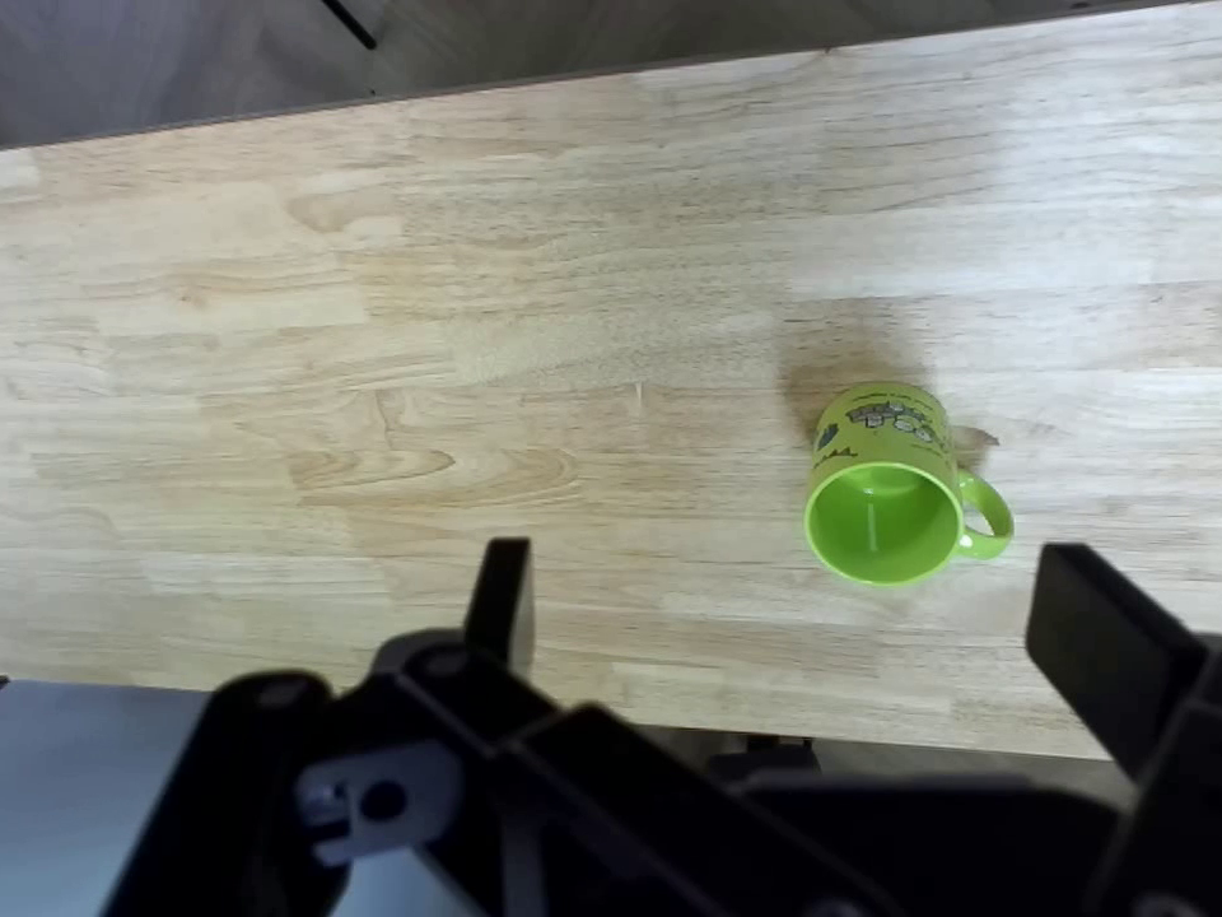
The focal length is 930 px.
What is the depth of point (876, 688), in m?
0.712
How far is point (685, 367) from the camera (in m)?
0.601
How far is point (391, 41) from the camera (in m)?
1.435
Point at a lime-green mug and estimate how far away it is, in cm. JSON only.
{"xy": [889, 488], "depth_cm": 59.9}
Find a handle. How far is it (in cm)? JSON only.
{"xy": [984, 545], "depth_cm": 53.1}
